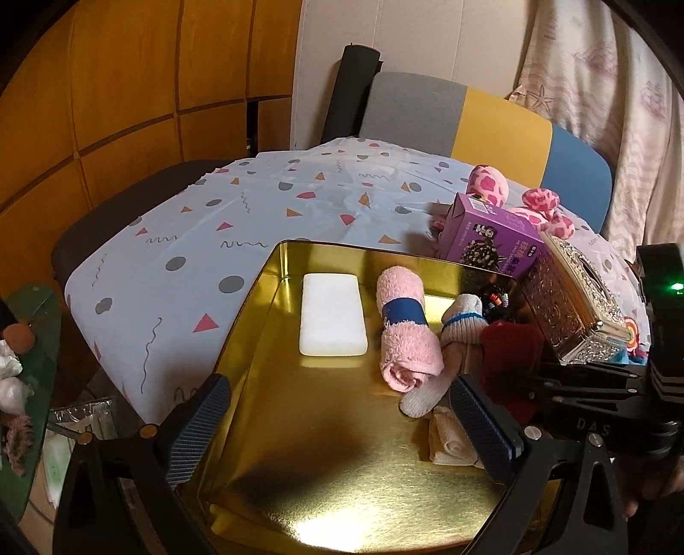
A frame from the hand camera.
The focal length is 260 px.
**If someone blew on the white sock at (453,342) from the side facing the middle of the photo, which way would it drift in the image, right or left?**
right

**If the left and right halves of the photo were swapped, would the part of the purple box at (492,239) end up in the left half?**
yes

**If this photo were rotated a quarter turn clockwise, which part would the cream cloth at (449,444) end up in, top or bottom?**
bottom

